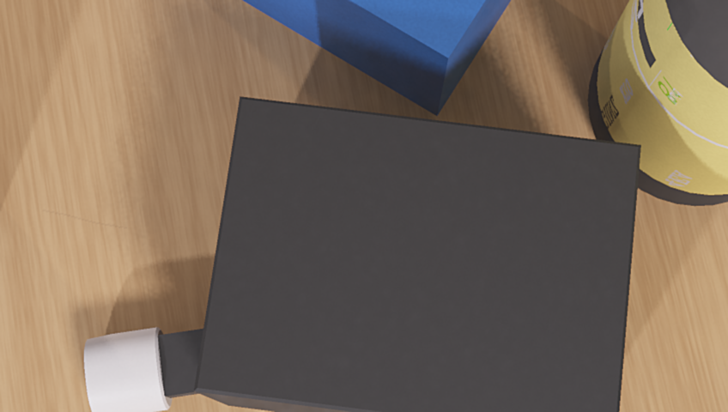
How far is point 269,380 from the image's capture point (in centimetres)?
26.1

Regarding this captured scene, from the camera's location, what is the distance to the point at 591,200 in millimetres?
269

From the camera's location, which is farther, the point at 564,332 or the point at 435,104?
the point at 435,104

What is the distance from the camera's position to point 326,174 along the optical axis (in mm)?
270

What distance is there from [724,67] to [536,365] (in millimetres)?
75

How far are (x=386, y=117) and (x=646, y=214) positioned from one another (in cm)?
10.0

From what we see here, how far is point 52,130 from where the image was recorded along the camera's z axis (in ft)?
1.122

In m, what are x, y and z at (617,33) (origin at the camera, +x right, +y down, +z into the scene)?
(0.065, -0.044, 0.304)

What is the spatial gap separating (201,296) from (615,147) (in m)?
0.125

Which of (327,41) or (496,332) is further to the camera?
(327,41)

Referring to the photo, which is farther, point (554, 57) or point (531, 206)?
point (554, 57)

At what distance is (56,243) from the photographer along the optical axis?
0.335 metres

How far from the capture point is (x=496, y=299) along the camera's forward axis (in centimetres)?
26.4

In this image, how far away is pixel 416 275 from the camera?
0.265 m

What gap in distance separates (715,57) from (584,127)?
0.099 meters

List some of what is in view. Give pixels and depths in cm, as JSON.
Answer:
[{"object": "plug", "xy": [141, 369], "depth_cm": 30.9}]

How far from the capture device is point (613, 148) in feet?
0.890

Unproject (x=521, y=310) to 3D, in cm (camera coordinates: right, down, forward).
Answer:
(3.5, 2.3, 26.4)
